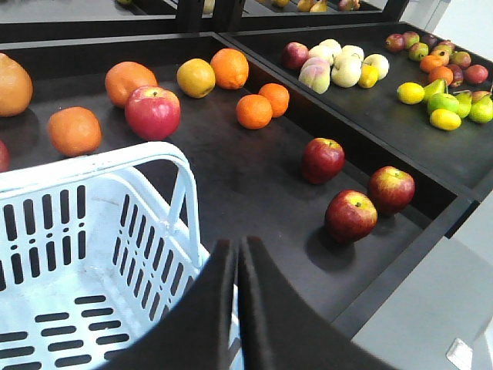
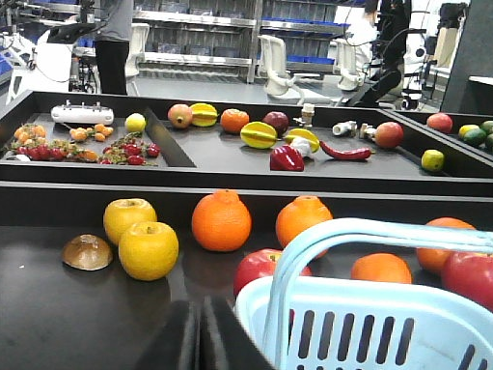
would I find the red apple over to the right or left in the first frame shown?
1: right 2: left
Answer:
2: left
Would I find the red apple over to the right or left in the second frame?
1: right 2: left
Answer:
1: right
